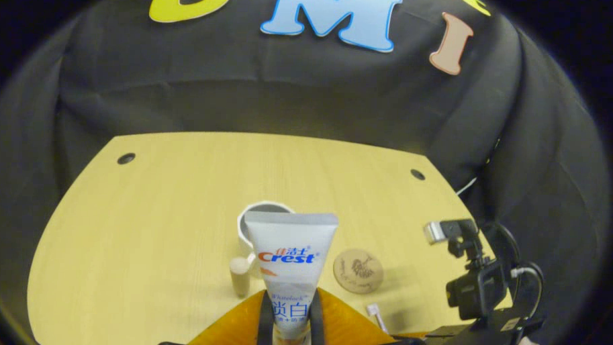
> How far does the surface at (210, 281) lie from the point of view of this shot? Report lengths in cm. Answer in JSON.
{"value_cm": 25.3}
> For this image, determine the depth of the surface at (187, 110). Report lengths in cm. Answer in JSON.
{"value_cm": 59.8}
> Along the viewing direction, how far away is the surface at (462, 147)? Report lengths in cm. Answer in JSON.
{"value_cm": 74.6}
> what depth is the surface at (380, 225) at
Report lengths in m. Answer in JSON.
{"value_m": 0.427}
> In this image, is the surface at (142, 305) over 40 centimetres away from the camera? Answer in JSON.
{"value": false}
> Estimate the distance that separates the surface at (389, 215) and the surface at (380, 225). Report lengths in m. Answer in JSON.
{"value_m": 0.051}
